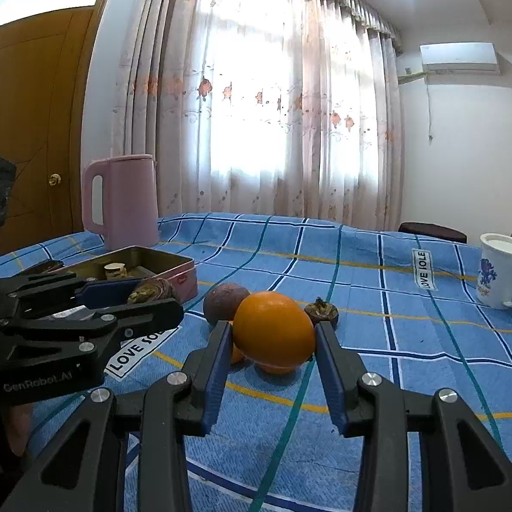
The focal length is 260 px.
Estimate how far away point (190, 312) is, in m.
0.292
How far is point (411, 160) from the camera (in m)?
2.233
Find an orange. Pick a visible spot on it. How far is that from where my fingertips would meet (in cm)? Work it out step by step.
Where the fingertips would meet: at (273, 332), depth ≈ 12.9 cm
Orange: at (272, 329), depth ≈ 10.7 cm
Ahead = object depth - fingertip depth = 10.7 - 12.9 = -2.2 cm
Right of the fingertips ≈ -0.1 cm
Down from the fingertips ≈ -0.8 cm
Distance = √(ahead² + right² + down²) = √((-2.2)² + (-0.1)² + (-0.8)²) = 2.3 cm
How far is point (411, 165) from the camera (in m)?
2.241
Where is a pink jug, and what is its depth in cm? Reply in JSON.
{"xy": [129, 188], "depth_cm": 50.0}
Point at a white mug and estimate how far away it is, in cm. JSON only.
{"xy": [493, 275], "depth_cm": 28.4}
